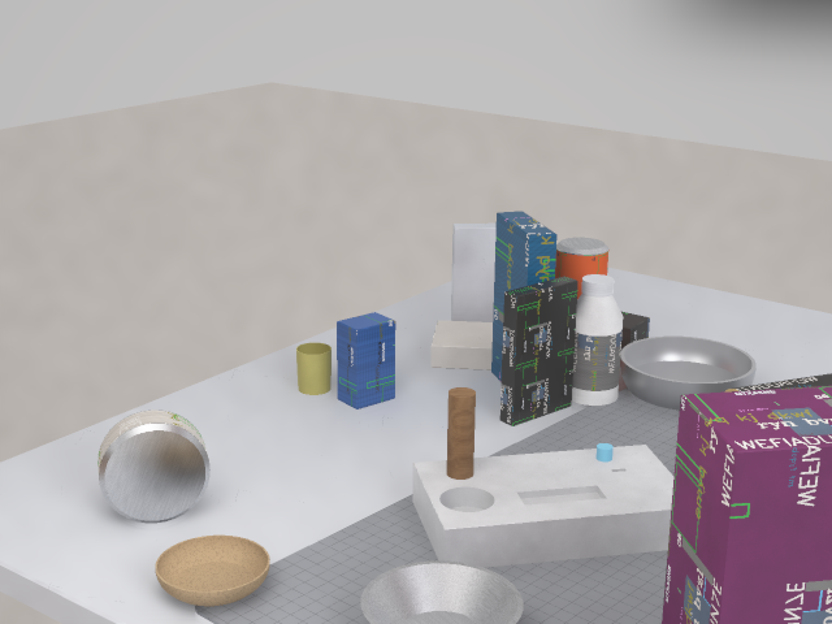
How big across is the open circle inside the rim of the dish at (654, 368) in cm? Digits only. 12.4
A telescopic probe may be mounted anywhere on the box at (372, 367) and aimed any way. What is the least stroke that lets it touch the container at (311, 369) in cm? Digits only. 1.9
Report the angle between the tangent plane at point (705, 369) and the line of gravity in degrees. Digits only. 88
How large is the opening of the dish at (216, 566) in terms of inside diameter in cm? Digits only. 7.8
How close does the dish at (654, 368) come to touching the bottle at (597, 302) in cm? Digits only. 0.6
